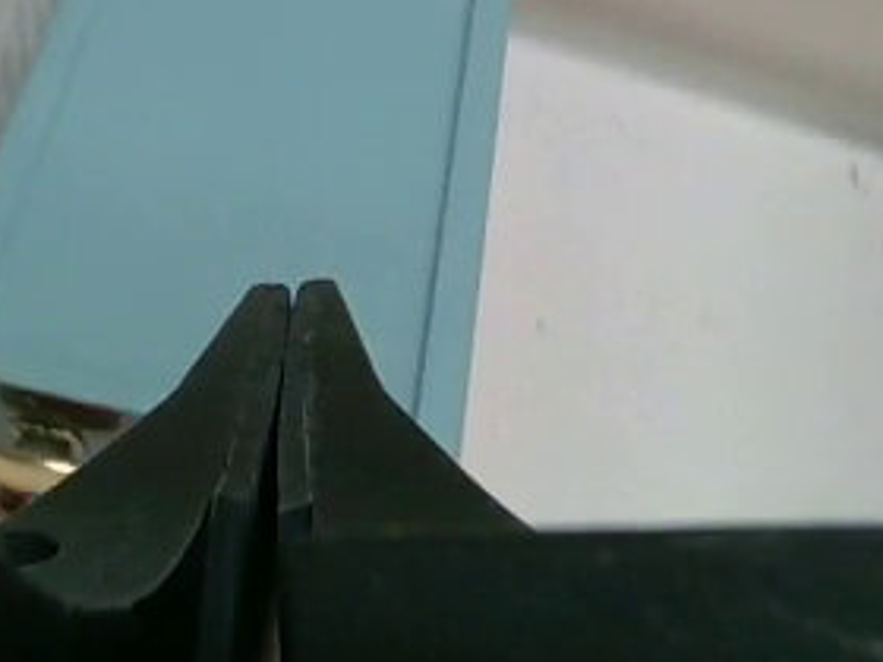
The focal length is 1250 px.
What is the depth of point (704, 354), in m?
0.577
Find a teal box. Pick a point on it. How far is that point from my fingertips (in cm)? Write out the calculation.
Where the fingertips would meet: pixel (296, 309), depth ≈ 14.9 cm
Teal box: pixel (260, 99), depth ≈ 43.1 cm
Ahead = object depth - fingertip depth = 43.1 - 14.9 = 28.2 cm
Right of the fingertips ≈ -2.2 cm
Down from the fingertips ≈ -3.6 cm
Total distance = √(ahead² + right² + down²) = √(28.2² + (-2.2)² + (-3.6)²) = 28.5 cm
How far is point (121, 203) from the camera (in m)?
0.396
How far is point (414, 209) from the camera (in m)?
0.414
